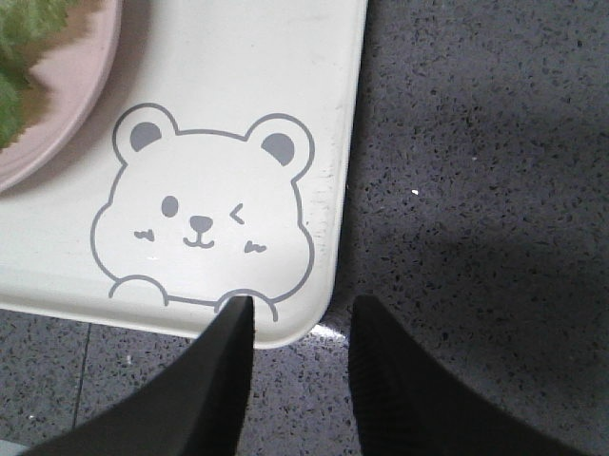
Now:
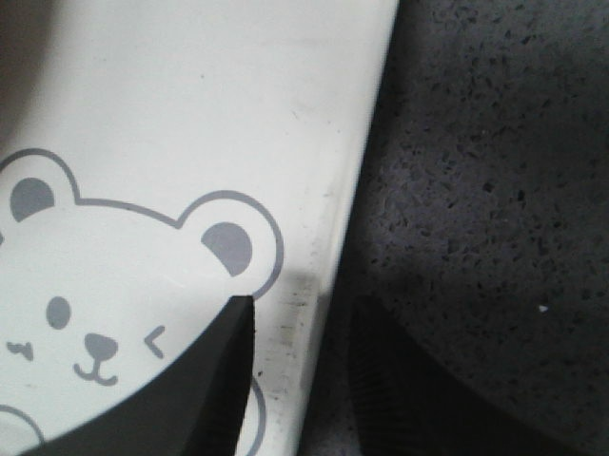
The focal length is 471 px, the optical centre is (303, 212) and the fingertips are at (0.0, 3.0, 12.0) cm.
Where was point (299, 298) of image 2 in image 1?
[327, 172]
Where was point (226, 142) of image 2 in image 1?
[271, 84]
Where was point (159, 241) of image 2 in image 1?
[234, 150]
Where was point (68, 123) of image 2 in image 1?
[166, 84]
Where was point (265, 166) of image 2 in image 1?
[297, 95]
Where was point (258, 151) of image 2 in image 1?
[292, 87]
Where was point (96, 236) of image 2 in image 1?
[192, 153]
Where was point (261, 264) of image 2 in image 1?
[300, 156]
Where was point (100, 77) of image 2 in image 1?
[186, 53]
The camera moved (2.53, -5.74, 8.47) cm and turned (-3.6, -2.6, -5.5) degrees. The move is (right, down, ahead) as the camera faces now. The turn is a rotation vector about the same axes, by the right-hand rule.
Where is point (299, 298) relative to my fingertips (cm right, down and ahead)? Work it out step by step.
Match in image 1: (327, 172)
Lens distortion: small
Corrected for the turn = (327, 172) rotated by (3.6, 2.6, 5.5) degrees = (354, 145)
Shift in y = 145 − 298 = -153 px
Pixels from centre = 145 − 212 = -67 px
Depth = (focal length × move down − pixels from centre × move ahead) ÷ shift = (471 × (-5.74) − (-67) × 8.47) ÷ (-153) = (-2703.54 − (-567.49)) ÷ (-153) = -2136.05 ÷ (-153) = 14.0 cm
Right of the camera = (x − centre x) × depth ÷ focal length = (299 − 303) × 14.0 ÷ 471 = -0.1 cm
Down from the camera = (y − centre y) × depth ÷ focal length = (298 − 212) × 14.0 ÷ 471 = 2.6 cm
Offset = (right, down, depth) − fingertips = (-0.1, 2.6, 14.0) − (0.0, 3.0, 12.0) = (-0.1, -0.4, 2.0) cm
If I closed now, would that point be between the fingertips? no
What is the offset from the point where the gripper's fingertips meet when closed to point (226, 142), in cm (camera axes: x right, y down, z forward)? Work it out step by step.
Match in image 1: (271, 84)
Lens distortion: small
Corrected for the turn = (271, 84) rotated by (3.6, 2.6, 5.5) degrees = (306, 50)
Shift in y = 50 − 142 = -92 px
Pixels from centre = 50 − 212 = -162 px
Depth = (focal length × move down − pixels from centre × move ahead) ÷ shift = (471 × (-5.74) − (-162) × 8.47) ÷ (-92) = (-2703.54 − (-1372.14)) ÷ (-92) = -1331.4 ÷ (-92) = 14.5 cm
Right of the camera = (x − centre x) × depth ÷ focal length = (226 − 303) × 14.5 ÷ 471 = -2.4 cm
Down from the camera = (y − centre y) × depth ÷ focal length = (142 − 212) × 14.5 ÷ 471 = -2.2 cm
Offset = (right, down, depth) − fingertips = (-2.4, -2.2, 14.5) − (0.0, 3.0, 12.0) = (-2.4, -5.2, 2.5) cm
If I closed now, would that point be between the fingertips? no
